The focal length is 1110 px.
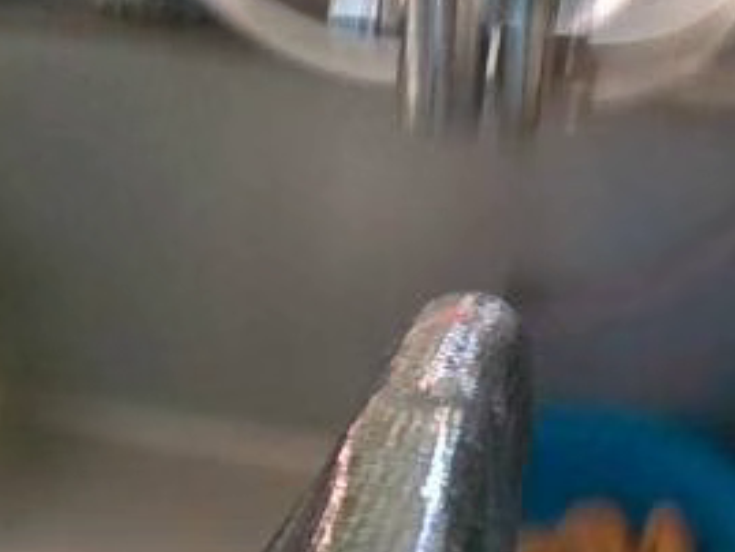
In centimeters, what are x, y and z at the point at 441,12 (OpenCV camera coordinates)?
(1.9, -6.7, 27.9)

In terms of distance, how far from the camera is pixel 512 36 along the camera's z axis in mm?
283

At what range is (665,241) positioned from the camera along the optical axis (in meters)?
0.453

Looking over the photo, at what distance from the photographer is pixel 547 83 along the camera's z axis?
0.945 feet

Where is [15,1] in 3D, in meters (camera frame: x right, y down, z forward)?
(-0.163, -0.130, 0.553)

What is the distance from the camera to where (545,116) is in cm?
29.2

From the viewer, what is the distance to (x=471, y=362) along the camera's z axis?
8.1cm

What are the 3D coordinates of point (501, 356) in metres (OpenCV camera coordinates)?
(0.011, 0.006, 0.084)

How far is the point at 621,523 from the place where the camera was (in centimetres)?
48.8

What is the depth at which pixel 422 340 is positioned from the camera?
8.7 cm

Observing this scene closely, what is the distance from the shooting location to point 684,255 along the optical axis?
452 mm

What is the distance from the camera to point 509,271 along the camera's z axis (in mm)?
496
